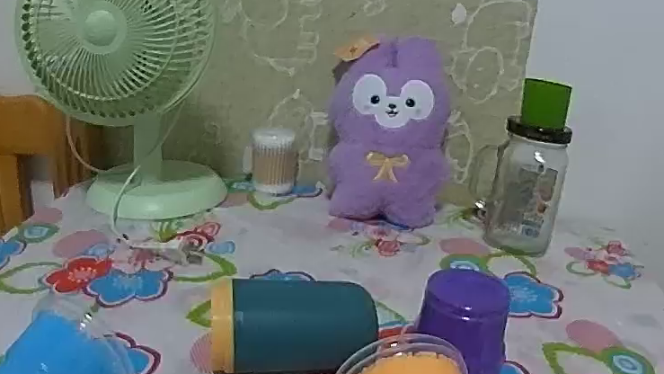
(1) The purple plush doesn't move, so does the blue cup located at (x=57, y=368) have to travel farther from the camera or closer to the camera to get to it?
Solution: farther
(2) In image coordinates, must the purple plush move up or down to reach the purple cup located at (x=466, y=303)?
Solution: down
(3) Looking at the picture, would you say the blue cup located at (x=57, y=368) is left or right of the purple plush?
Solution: left
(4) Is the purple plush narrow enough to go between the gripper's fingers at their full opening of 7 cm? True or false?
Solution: false
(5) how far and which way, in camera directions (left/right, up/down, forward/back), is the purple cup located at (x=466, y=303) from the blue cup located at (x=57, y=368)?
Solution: 22.1 cm to the right; 3.2 cm up; 5.3 cm forward
